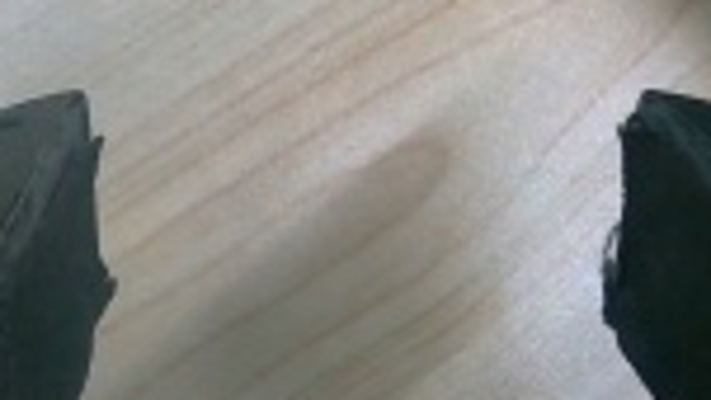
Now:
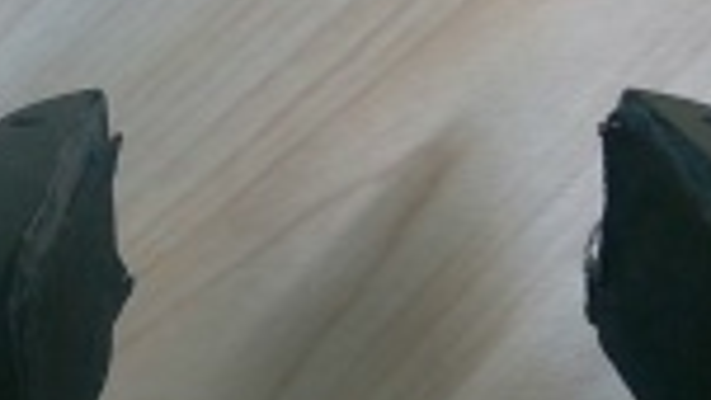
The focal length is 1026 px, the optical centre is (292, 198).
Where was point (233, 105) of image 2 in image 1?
out of view
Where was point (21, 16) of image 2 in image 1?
out of view
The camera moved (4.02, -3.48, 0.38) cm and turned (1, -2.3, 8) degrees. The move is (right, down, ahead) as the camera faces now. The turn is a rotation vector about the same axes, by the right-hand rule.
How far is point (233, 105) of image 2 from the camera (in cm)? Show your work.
Same point in image 1: out of view, so can't triangulate
Depth ≈ 13.1 cm
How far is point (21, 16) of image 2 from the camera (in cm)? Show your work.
Same point in image 1: out of view, so can't triangulate
Depth ≈ 13.1 cm
